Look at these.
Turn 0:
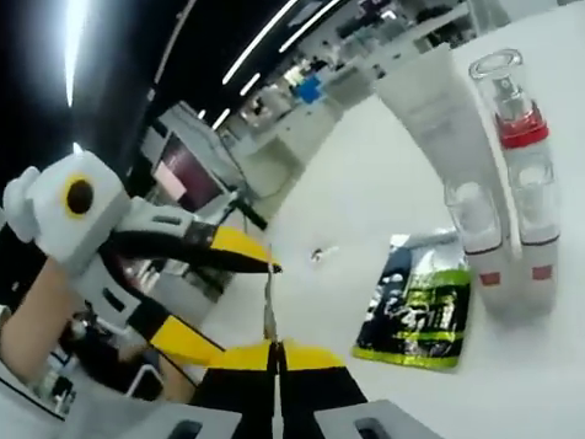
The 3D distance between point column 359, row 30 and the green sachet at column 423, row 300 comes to 514.4 centimeters.
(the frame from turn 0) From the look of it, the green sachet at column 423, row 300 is 22.3 centimeters from the camera.
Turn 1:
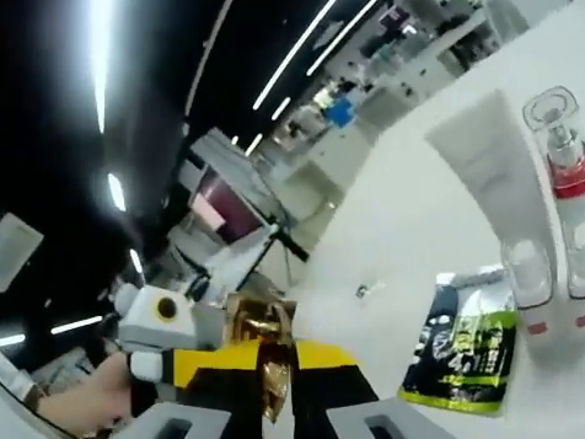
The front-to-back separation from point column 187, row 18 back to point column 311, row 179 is 147.3 centimeters.
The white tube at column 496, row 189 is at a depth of 12.6 centimeters.
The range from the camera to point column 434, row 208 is 40.9 centimeters.
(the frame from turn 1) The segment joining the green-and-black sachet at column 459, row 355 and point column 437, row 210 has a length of 26.9 centimeters.
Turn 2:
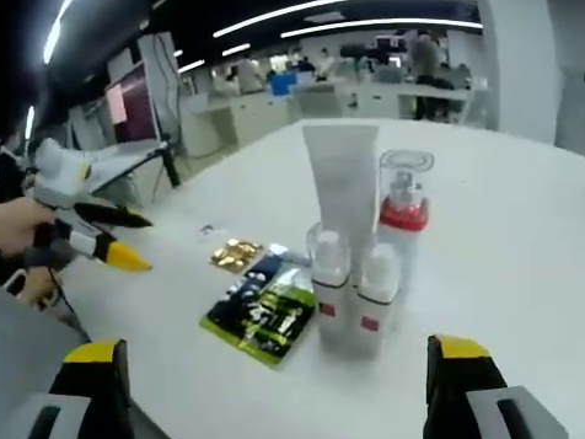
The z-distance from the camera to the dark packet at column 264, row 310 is 28.2 centimeters.
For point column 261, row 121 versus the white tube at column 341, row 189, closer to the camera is the white tube at column 341, row 189.
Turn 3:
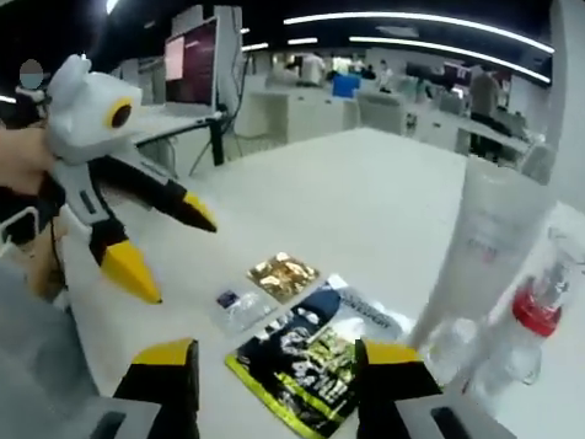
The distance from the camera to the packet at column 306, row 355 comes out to 21.3 centimeters.
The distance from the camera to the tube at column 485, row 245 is 11.9 centimeters.
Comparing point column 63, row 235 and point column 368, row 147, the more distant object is point column 368, row 147.
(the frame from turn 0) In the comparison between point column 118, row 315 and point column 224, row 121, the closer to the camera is point column 118, row 315.
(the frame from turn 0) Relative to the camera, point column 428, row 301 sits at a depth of 21.7 centimeters.
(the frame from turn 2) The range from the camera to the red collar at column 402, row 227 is 18.0 centimeters.
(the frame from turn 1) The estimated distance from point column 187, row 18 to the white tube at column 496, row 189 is 305.7 centimeters.
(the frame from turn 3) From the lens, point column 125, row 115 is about 16.7 centimeters away.
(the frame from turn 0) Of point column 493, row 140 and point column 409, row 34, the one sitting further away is point column 409, row 34.
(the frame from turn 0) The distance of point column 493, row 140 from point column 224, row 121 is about 549.8 centimeters.
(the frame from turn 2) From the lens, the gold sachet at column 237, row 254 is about 38.8 centimeters away.
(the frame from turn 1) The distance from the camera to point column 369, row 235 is 54.2 centimeters.
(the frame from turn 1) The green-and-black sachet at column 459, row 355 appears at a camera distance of 18.5 centimeters.
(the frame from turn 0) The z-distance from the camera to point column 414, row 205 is 34.0 centimeters.
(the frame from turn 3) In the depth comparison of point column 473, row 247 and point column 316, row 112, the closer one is point column 473, row 247.
